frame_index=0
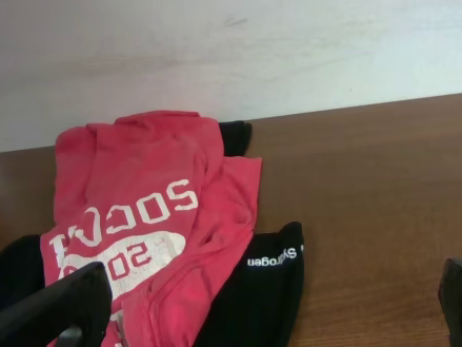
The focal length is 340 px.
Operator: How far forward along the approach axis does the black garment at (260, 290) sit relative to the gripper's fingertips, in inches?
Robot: 5.4 inches
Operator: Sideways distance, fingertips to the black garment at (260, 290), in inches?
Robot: left by 0.6 inches
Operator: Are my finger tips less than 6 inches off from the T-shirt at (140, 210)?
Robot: no
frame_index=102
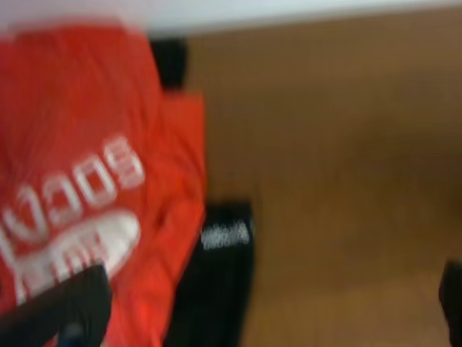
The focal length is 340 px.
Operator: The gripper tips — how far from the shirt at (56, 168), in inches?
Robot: 14.1 inches
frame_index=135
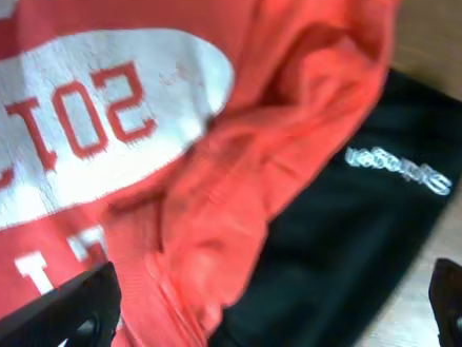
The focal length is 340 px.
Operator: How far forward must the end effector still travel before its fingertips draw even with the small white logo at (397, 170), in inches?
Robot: 3.0 inches
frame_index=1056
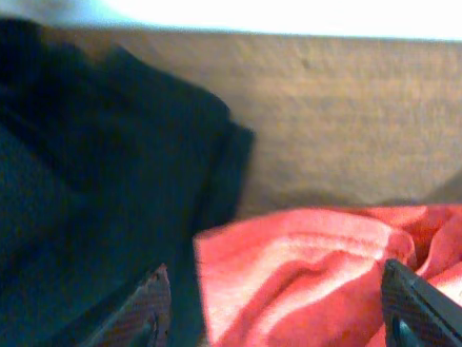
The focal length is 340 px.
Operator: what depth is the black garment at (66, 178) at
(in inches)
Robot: 4.8 inches
